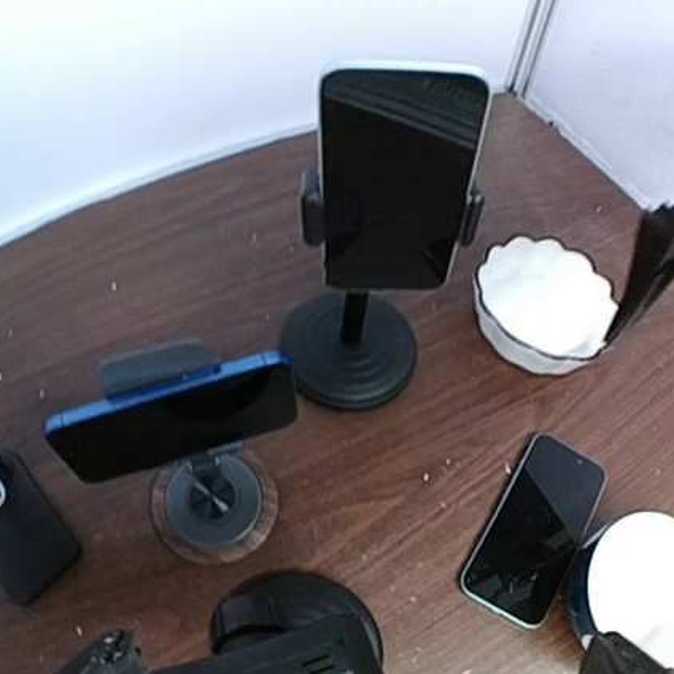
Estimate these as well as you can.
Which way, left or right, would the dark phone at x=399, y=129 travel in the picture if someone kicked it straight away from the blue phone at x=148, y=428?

right

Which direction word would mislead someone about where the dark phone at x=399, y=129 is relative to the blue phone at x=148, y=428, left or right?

left

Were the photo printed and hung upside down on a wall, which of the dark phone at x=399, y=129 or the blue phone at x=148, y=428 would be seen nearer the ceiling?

the blue phone

